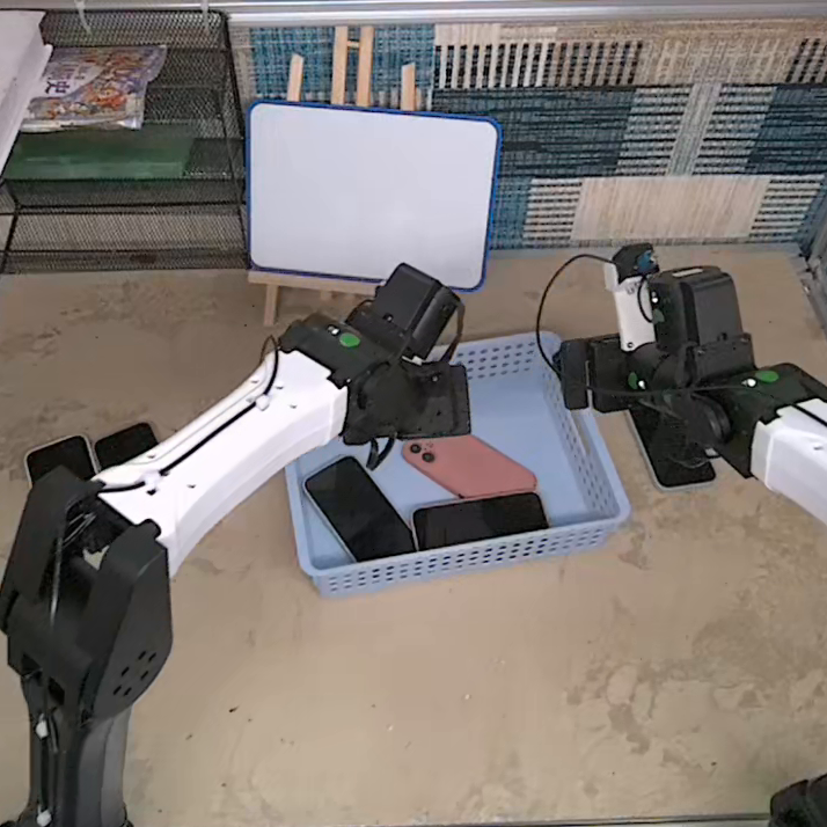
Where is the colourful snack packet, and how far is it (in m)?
(92, 85), 0.864 m
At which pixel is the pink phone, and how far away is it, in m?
(468, 467), 1.003 m
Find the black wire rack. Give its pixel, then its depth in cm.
(162, 192), 117.1 cm
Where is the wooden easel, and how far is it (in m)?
(275, 283), 1.105 m
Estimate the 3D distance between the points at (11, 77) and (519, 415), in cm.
65.8
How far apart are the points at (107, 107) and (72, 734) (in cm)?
55.9
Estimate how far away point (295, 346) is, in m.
0.625
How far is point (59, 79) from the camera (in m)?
0.872
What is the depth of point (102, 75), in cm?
88.1
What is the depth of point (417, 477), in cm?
100.2
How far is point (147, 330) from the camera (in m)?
1.151
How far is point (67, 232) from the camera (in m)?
1.207
